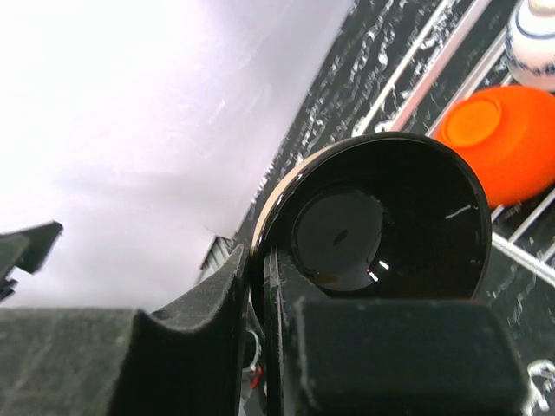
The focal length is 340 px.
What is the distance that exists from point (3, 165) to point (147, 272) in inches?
14.07

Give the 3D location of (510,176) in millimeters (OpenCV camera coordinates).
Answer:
(184, -28, 268)

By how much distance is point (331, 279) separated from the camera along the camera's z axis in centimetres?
19.1

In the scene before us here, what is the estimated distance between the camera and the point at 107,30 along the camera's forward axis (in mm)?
568

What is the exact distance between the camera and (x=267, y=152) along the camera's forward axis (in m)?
0.780

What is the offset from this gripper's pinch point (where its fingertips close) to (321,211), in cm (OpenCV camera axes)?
(3.1, -1.7, 3.2)

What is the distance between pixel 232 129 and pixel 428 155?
61.9cm

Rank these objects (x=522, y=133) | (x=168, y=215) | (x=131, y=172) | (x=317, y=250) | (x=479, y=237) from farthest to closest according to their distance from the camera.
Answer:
(x=168, y=215)
(x=131, y=172)
(x=522, y=133)
(x=317, y=250)
(x=479, y=237)

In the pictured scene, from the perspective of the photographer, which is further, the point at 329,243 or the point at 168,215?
the point at 168,215

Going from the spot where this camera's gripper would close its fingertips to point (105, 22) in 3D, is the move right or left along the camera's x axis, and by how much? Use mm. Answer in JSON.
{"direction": "left", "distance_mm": 279}

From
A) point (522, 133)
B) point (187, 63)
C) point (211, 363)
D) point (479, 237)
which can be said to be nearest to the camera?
point (211, 363)

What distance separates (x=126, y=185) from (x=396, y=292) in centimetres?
64.5

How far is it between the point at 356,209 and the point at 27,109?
63.6 centimetres

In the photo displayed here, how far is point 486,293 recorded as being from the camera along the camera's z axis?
0.323 metres

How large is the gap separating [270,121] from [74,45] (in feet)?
1.253

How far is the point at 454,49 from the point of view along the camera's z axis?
17.36 inches

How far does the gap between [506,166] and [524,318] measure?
135 mm

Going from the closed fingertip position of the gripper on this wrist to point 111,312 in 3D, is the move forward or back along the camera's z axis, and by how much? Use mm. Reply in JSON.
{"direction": "back", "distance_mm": 116}

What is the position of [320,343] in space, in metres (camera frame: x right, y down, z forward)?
(0.004, 0.014, 0.035)

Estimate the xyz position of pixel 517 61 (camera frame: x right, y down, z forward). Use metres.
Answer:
(0.209, -0.130, 0.295)

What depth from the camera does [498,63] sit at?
1.270ft

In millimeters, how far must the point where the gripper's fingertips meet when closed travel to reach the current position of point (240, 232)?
615

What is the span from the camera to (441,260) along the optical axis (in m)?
0.171

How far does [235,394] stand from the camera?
0.099m

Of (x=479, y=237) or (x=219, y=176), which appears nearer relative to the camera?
(x=479, y=237)

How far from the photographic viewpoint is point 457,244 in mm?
165

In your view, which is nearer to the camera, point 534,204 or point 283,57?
point 534,204
